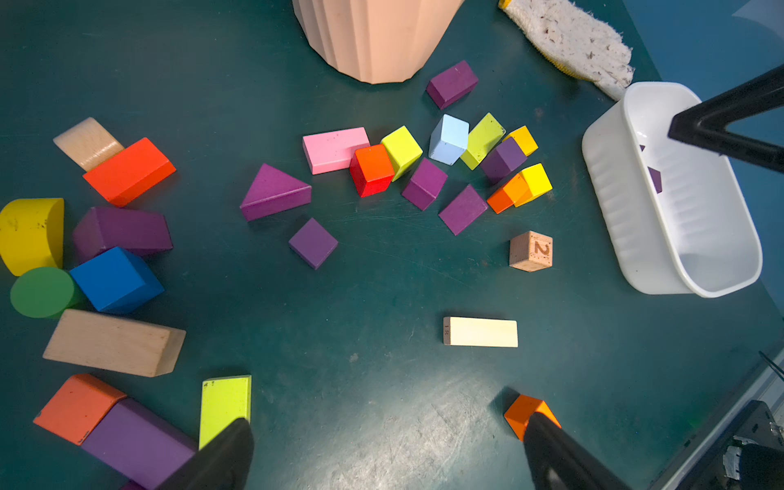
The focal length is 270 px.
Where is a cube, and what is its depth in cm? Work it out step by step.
Position in the image: (312, 243)
Edge pixels: (298, 229), (327, 257)
Apparent span = sqrt((327 - 298)^2 + (257 - 229)^2) = 40 px
Physical span ≈ 3.2 cm
Distance from the camera = focal length * physical span / apparent span = 270 * 3.2 / 40 = 21.6 cm
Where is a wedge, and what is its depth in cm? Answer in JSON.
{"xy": [273, 193], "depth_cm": 21.6}
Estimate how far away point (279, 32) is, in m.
0.27
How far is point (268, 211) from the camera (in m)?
0.23
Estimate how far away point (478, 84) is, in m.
0.34
